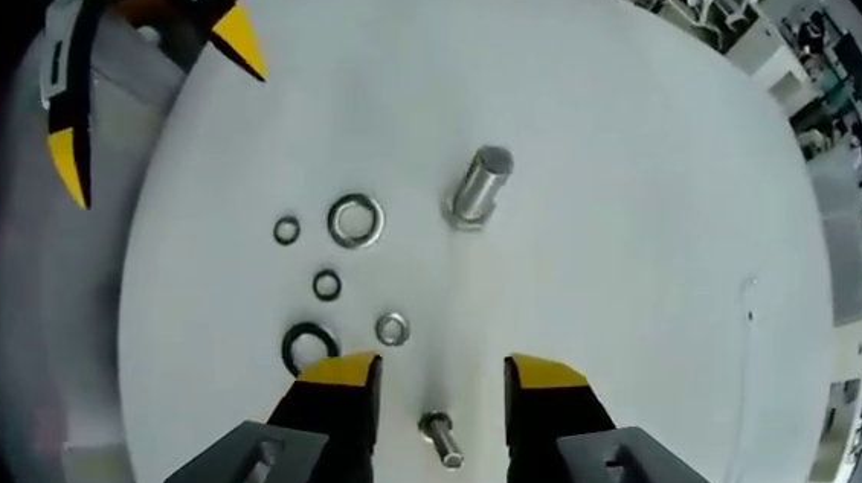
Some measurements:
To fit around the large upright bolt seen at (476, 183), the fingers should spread 20 millimetres.
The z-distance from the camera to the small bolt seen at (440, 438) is 129 millimetres.
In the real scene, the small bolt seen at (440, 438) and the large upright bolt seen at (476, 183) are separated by 127 millimetres, point to point.
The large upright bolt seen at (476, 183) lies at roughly 159 millimetres from the camera.
